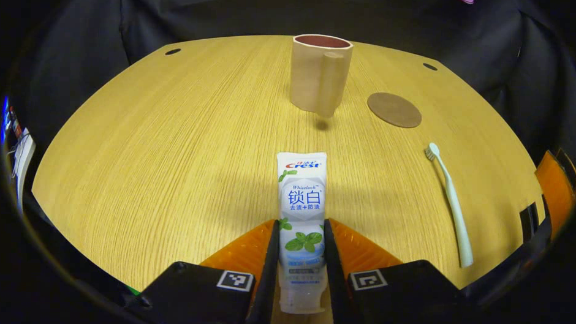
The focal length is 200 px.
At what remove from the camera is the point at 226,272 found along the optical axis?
7.3 cm

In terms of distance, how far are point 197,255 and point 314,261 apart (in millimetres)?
101

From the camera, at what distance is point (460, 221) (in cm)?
13.7

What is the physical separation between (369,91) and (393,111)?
66 mm

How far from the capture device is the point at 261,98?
275mm

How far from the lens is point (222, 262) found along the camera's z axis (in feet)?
0.291

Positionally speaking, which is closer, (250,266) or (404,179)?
(250,266)

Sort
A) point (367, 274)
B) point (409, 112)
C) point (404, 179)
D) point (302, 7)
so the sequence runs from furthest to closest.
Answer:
point (302, 7) > point (409, 112) > point (404, 179) > point (367, 274)

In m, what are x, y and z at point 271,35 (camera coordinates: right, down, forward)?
(-0.074, -0.533, 0.588)

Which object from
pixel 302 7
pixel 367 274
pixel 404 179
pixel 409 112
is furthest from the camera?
pixel 302 7

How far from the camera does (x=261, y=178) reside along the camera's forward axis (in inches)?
7.53

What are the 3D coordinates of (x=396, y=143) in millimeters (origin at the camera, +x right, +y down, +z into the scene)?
(137, -24, 220)

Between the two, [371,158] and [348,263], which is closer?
[348,263]

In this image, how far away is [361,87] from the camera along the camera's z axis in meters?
0.303

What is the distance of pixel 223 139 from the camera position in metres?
0.223

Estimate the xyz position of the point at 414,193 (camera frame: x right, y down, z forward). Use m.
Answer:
(0.132, 0.041, 0.174)

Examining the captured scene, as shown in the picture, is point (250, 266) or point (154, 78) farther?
point (154, 78)

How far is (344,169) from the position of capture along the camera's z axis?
0.196 meters

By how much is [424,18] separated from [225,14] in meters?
0.769

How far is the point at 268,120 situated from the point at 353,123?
111mm

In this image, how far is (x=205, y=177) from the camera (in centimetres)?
19.0

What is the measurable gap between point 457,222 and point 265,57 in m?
0.478

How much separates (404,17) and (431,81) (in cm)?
37.2
